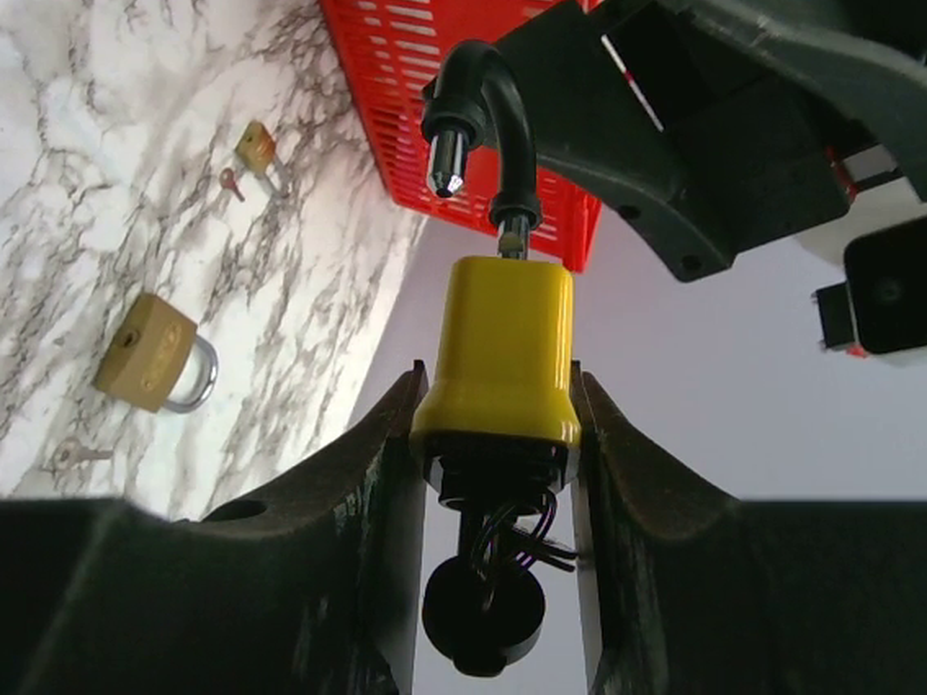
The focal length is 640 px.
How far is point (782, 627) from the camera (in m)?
0.036
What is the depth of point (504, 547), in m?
0.109
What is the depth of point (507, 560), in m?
0.108
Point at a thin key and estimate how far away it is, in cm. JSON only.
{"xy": [226, 179], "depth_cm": 47.0}
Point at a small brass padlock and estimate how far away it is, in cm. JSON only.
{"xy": [151, 347], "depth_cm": 40.4}
